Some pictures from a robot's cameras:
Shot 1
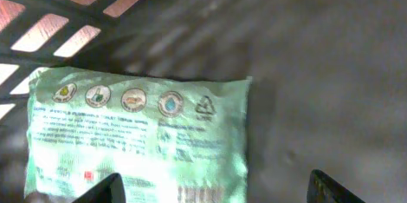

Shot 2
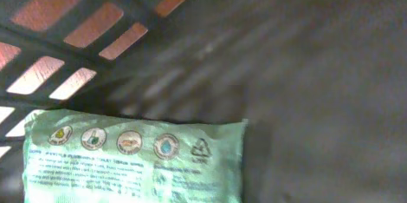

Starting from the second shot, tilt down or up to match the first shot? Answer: down
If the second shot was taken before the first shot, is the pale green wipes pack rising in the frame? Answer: yes
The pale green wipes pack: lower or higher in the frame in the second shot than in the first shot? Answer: lower
